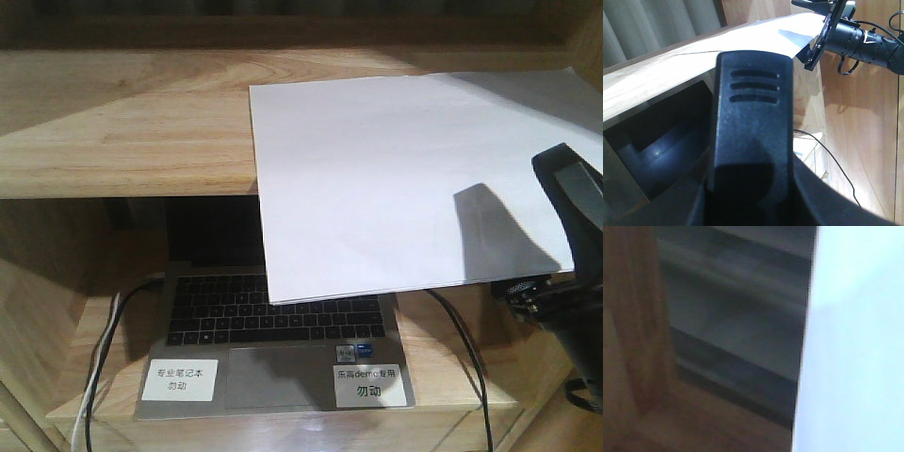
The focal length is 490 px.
<question>depth from camera for the point at (610, 293)</question>
<answer>~450 mm.</answer>
<question>depth from camera for the point at (763, 277)</question>
<answer>~556 mm.</answer>
<question>depth from camera for the point at (876, 395)</question>
<answer>~80 mm.</answer>
<question>depth from camera for the point at (622, 263)</question>
<answer>~452 mm.</answer>
<question>depth from camera for the point at (648, 251)</question>
<answer>~482 mm.</answer>
<question>depth from camera for the point at (625, 302)</question>
<answer>~473 mm.</answer>
